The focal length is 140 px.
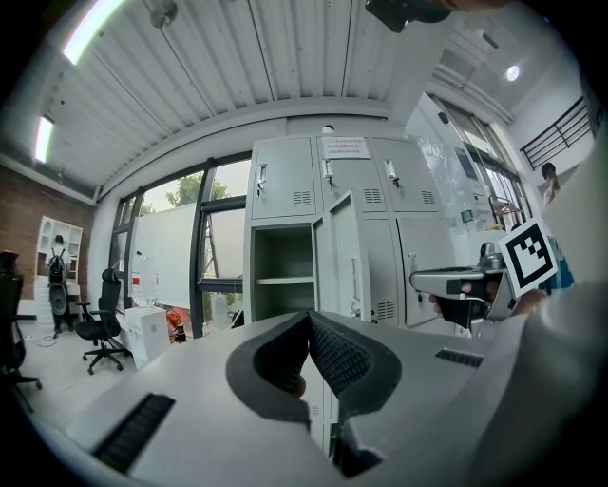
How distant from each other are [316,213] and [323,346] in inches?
19.38

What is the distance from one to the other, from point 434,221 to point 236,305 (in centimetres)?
167.7

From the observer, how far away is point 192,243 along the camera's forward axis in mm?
1254

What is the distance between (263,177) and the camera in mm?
584

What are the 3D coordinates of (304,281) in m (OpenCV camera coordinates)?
(0.000, 0.133, 0.492)

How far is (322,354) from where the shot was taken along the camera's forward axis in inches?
3.23

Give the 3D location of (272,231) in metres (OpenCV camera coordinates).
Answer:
(-0.139, -0.050, 0.606)

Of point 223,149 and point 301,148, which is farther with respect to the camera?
point 223,149

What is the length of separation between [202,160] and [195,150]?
183mm

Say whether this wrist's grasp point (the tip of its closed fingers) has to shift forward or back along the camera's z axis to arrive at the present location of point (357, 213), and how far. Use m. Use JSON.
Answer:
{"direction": "forward", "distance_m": 0.195}

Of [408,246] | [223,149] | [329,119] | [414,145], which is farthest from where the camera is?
[223,149]

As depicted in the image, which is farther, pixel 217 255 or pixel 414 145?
pixel 217 255

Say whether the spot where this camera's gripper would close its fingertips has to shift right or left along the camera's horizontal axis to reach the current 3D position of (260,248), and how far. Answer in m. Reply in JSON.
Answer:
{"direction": "left", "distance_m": 0.205}

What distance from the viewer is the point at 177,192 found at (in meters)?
1.516

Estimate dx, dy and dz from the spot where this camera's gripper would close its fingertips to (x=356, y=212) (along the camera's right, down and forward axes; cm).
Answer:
(10.8, -12.1, 19.5)

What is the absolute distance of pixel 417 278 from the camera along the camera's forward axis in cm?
17.4

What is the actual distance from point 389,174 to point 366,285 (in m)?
0.553

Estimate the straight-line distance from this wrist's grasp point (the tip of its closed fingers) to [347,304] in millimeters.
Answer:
260

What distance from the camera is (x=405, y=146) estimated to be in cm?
59.1

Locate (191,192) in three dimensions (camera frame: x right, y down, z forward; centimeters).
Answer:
(-143.2, -64.1, 148.9)

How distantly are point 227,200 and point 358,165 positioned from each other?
4.294ft

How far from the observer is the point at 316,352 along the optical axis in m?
0.088

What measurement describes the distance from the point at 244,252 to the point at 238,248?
969mm

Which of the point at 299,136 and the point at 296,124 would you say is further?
the point at 296,124

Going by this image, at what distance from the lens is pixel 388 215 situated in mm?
522

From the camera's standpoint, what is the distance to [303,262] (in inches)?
35.27

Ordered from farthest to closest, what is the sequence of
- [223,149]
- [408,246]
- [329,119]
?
[223,149], [329,119], [408,246]
